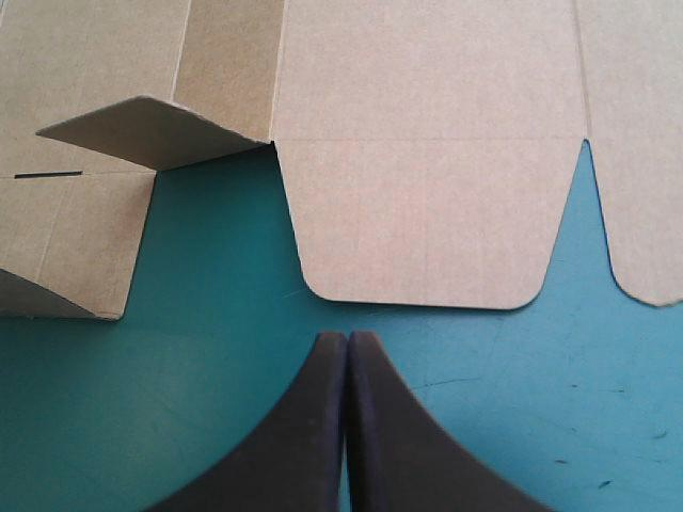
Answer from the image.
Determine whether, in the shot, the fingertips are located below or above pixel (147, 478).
Above
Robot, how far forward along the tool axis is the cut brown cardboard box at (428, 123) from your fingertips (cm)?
Approximately 22.4 cm
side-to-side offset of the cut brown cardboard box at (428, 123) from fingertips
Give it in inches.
Right 2.1 in
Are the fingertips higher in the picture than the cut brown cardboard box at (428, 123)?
No
